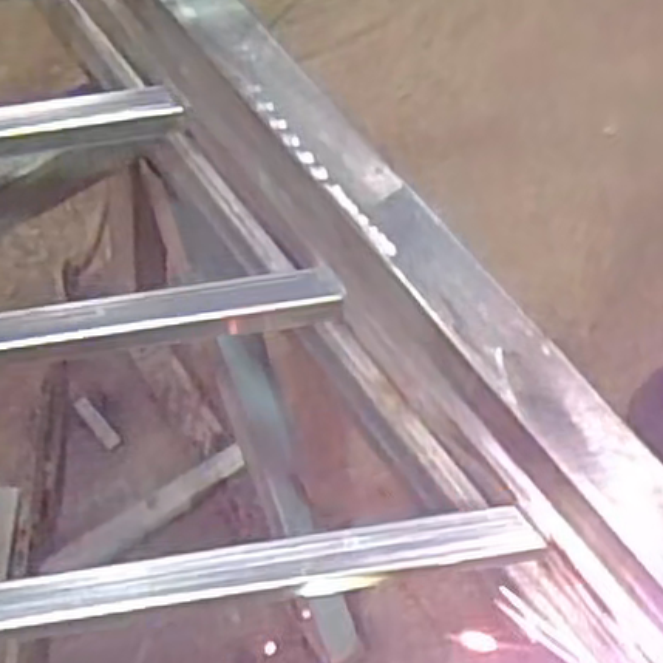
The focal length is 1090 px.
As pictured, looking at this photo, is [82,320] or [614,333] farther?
[614,333]

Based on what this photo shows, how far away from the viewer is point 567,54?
1602 millimetres

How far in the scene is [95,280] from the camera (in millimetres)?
1561

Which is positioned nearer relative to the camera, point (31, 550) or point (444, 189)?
point (31, 550)

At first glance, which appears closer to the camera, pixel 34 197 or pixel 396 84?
pixel 34 197

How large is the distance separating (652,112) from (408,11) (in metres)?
0.381

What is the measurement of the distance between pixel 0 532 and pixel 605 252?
849mm

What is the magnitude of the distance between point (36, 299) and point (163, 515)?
39.1 cm

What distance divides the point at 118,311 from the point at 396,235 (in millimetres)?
148

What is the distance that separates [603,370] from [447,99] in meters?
0.468

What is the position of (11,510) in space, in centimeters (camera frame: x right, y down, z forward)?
(-38.5, 21.5, 132.0)

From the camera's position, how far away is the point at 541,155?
1550mm

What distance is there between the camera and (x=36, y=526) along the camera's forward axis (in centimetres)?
128.2

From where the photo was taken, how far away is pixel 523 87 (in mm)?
1602

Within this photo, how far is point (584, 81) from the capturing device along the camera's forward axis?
5.212ft

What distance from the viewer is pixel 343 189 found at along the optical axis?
56.5 cm

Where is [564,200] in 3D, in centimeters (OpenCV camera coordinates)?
(31.8, -18.0, 149.3)

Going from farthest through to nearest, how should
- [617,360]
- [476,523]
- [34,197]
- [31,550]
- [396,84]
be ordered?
[396,84] → [617,360] → [31,550] → [34,197] → [476,523]

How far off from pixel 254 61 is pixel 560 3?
1155 millimetres

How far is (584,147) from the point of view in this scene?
1.533m

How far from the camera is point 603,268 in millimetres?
1465

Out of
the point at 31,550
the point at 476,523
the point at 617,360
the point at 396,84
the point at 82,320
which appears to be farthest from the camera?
the point at 396,84

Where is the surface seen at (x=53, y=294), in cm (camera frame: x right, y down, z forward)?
(-39.5, -5.3, 154.4)
